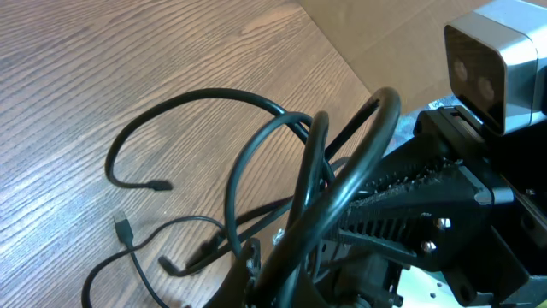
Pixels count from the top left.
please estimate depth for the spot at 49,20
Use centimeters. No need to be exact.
Relative to the camera, the spot at 49,20 sits at a depth of 36 centimeters.
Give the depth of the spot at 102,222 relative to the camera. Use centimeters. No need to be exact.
Measured from the camera, the spot at 102,222 is 33 centimeters away.
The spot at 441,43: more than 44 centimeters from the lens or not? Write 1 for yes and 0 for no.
1
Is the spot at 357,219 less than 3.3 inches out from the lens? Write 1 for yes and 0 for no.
0
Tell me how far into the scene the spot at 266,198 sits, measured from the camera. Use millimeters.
The spot at 266,198 lies at roughly 471 millimeters from the camera.
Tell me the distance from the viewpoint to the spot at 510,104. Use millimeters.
The spot at 510,104 is at a depth of 106 millimeters.
